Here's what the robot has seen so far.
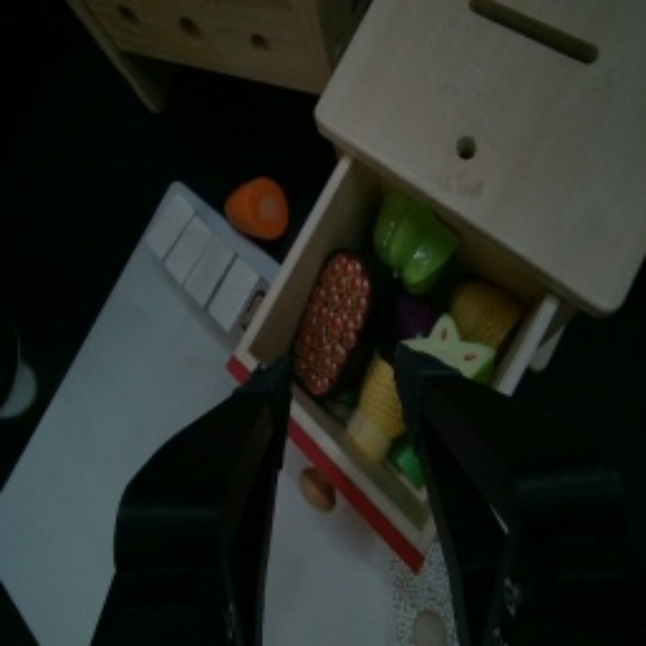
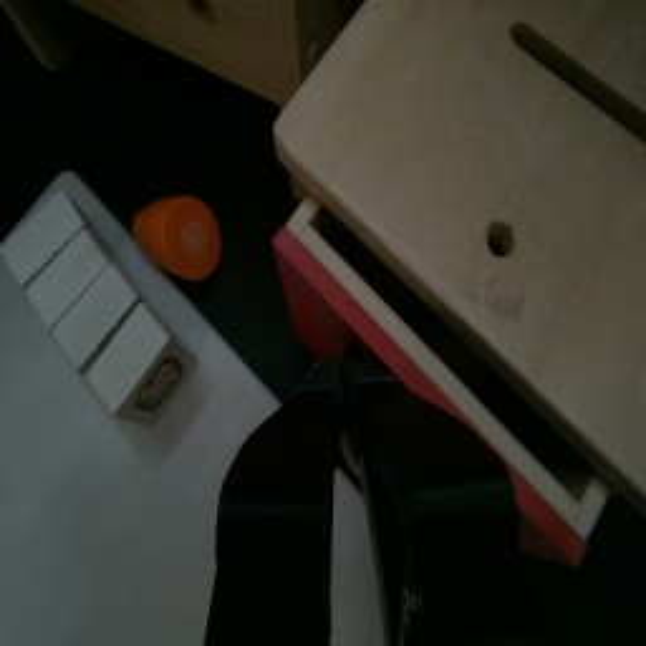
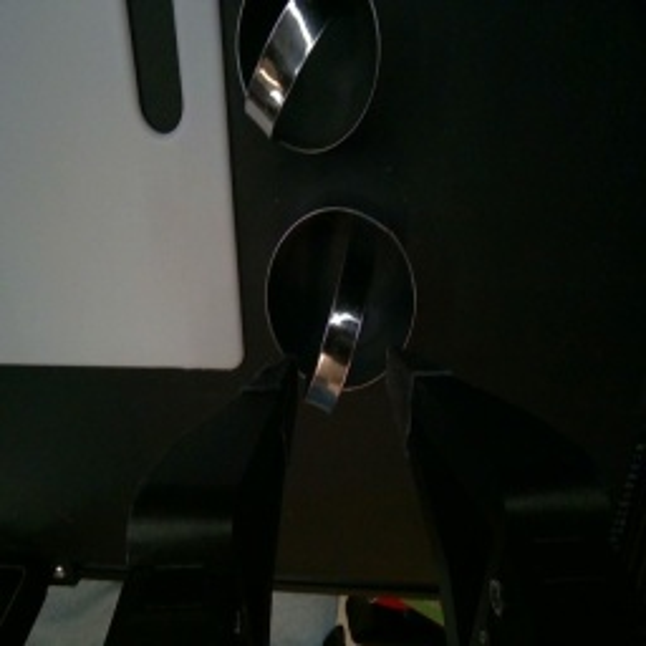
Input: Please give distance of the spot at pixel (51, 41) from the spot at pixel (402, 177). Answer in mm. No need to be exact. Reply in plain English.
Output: Straight-line distance, the spot at pixel (51, 41) to the spot at pixel (402, 177): 184 mm.
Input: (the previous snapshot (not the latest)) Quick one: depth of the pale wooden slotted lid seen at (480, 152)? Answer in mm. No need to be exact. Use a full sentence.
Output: The range from the camera to the pale wooden slotted lid seen at (480, 152) is 120 mm.
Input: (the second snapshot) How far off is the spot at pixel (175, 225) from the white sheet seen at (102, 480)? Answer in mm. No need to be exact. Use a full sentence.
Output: The straight-line distance between the white sheet seen at (102, 480) and the spot at pixel (175, 225) is 113 mm.
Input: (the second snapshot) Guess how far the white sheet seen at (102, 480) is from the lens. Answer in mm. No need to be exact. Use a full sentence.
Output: The estimated depth of the white sheet seen at (102, 480) from the camera is 216 mm.
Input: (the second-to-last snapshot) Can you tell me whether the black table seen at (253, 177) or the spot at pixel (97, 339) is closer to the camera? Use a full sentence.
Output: Of the spot at pixel (97, 339) and the black table seen at (253, 177), the one nearer the lens is the spot at pixel (97, 339).
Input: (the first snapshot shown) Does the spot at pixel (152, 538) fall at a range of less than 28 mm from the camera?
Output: No.
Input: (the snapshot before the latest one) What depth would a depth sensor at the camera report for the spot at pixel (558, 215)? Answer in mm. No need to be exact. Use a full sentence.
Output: Measured from the camera, the spot at pixel (558, 215) is 115 mm away.
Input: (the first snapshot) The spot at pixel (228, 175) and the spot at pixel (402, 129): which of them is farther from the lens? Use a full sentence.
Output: Between the spot at pixel (228, 175) and the spot at pixel (402, 129), the object deeper in the scene is the spot at pixel (228, 175).
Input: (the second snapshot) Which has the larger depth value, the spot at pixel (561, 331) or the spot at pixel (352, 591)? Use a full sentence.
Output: Comparing the spot at pixel (352, 591) and the spot at pixel (561, 331), the more distant object is the spot at pixel (352, 591).
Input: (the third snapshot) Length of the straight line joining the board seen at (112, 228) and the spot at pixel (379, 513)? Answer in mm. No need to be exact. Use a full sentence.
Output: In the real scene, the board seen at (112, 228) and the spot at pixel (379, 513) are separated by 218 mm, point to point.
